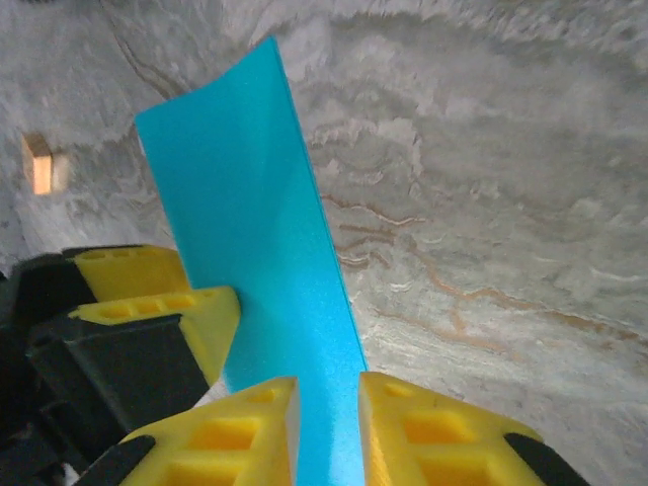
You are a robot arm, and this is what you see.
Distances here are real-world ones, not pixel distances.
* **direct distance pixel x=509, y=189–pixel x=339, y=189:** 5.5 cm
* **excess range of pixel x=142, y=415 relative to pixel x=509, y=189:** 5.0 cm
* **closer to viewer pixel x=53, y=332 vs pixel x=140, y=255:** pixel x=53, y=332
